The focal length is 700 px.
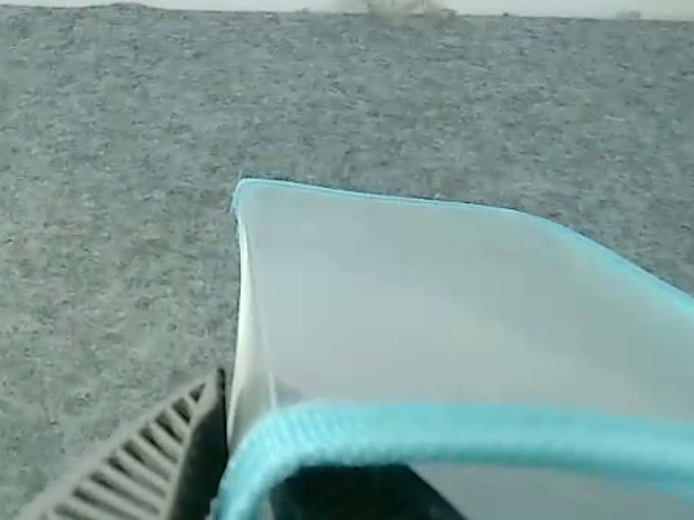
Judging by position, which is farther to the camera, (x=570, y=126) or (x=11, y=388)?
(x=570, y=126)

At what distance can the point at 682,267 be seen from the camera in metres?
0.27

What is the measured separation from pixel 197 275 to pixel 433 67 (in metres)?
0.16

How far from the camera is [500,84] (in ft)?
1.09

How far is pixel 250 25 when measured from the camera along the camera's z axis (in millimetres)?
352

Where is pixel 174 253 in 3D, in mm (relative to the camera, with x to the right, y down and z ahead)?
(-64, -2, 256)

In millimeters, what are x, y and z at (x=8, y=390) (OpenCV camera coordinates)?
(-108, 42, 217)

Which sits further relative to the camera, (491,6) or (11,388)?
(491,6)

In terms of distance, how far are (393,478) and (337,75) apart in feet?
0.85

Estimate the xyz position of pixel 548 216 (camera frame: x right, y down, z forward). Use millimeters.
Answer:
(79, -17, 280)

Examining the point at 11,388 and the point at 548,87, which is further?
the point at 548,87

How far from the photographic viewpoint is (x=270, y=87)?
1.055 ft

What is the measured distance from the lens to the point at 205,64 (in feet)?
1.08

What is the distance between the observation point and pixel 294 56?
0.34 m

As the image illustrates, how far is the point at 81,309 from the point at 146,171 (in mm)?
70

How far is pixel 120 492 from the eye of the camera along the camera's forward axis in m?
0.09

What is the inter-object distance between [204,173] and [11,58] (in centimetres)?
12.2

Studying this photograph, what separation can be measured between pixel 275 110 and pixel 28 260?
0.12 metres

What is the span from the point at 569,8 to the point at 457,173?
15.6 cm

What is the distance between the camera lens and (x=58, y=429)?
21.1 centimetres

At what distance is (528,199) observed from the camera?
0.938 feet
